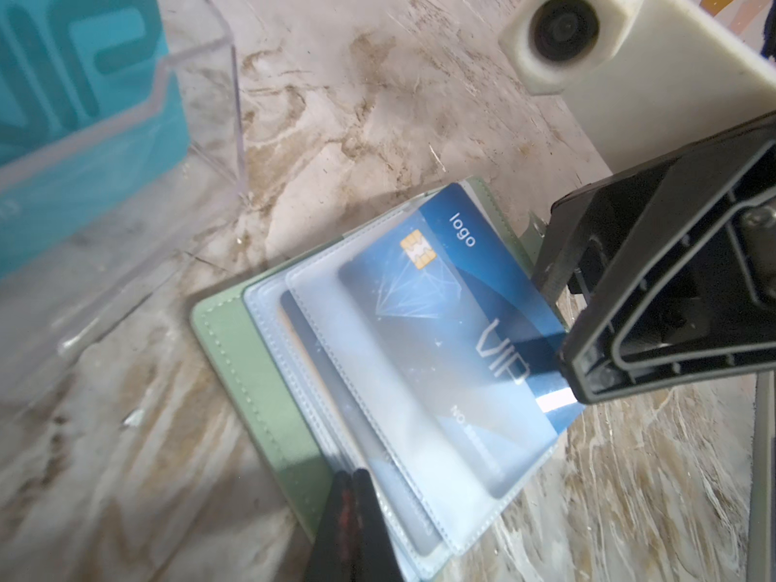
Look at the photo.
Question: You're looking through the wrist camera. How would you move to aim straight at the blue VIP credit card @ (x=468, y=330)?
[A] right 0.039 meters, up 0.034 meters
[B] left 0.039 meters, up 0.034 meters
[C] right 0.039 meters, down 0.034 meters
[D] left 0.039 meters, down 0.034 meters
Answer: [A]

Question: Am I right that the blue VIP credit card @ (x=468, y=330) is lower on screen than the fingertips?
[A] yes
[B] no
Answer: [B]

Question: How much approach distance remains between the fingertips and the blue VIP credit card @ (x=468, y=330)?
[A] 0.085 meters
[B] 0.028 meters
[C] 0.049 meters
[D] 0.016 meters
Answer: [B]

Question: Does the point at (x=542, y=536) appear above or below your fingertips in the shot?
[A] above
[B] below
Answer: [B]

